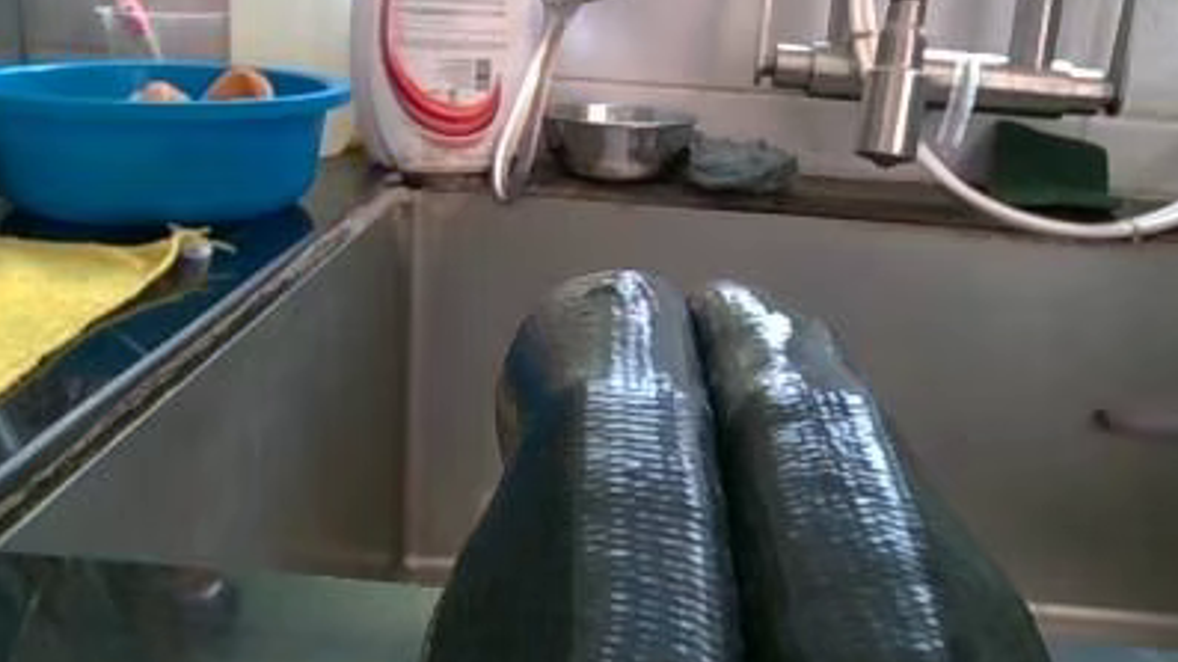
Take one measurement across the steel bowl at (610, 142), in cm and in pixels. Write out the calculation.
Actual size ≈ 7.6 cm
Edge pixels: (550, 142), (689, 142)
Apparent size = 689 - 550 = 139 px
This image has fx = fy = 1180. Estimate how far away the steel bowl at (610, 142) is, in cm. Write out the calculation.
Distance from the camera = focal length × actual size / apparent size = 1180 × 7.6 / 139 = 64.5 cm
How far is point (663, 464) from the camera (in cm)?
6.8
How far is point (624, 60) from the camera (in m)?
0.674
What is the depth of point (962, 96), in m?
0.577
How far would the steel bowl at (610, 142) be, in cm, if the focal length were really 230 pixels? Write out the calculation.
Distance from the camera = focal length × actual size / apparent size = 230 × 7.6 / 139 = 12.6 cm
